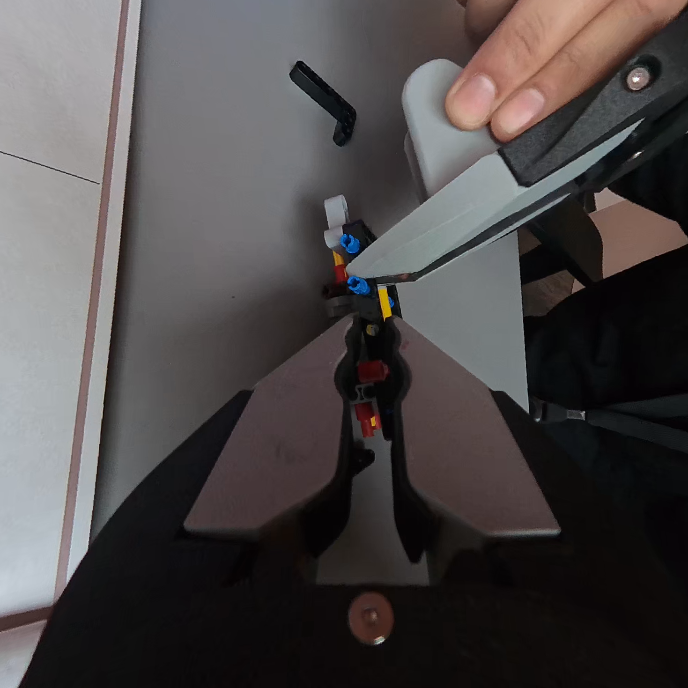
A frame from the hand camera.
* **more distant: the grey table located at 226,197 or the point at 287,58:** the point at 287,58
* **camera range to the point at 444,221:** 12.3 cm
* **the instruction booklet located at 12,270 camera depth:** 11.8 cm
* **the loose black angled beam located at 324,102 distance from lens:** 21.1 cm
